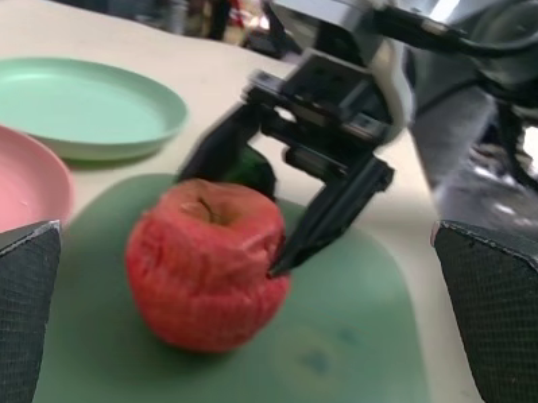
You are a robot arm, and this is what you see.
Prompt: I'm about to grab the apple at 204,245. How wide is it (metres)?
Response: Somewhere near 0.064 metres.

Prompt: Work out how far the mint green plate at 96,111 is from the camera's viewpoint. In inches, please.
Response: About 18.7 inches.

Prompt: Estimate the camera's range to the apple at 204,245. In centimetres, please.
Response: That's 22.0 centimetres.

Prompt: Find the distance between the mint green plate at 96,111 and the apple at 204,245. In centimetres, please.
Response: ~28.8 centimetres

